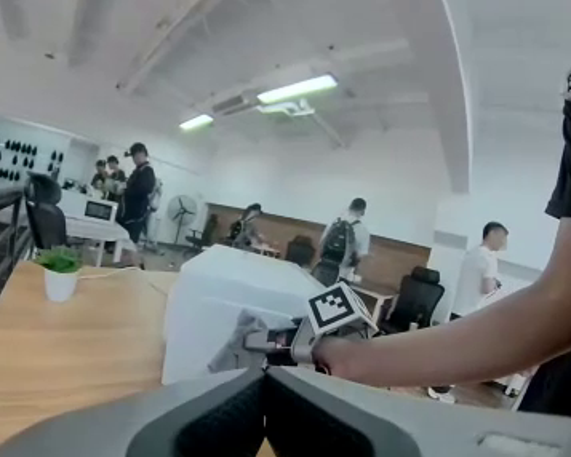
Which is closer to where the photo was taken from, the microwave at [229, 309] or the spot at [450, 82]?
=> When the microwave at [229, 309] and the spot at [450, 82] are compared by distance to the camera, the closer is the microwave at [229, 309].
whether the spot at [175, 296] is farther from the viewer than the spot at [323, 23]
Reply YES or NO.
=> NO
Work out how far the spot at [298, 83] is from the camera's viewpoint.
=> Along the camera's viewing axis, the spot at [298, 83] is 268 centimeters out.
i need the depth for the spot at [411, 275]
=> The depth of the spot at [411, 275] is 279 centimeters.
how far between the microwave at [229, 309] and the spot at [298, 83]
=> The estimated distance from the spot at [298, 83] to the microwave at [229, 309] is 296 centimeters.
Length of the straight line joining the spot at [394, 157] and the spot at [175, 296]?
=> distance from the spot at [394, 157] to the spot at [175, 296] is roughly 385 centimeters
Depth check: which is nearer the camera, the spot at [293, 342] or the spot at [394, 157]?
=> Between the spot at [293, 342] and the spot at [394, 157], the one closer to the camera is the spot at [293, 342].
